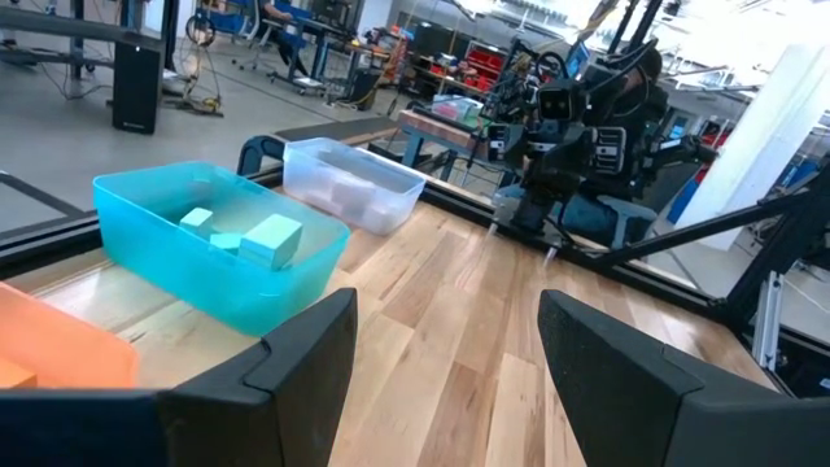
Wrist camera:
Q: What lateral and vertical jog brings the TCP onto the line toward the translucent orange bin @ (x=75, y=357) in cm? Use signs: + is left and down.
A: [18.4, 7.4]
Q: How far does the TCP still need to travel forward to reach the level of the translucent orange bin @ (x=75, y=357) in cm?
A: 8.1
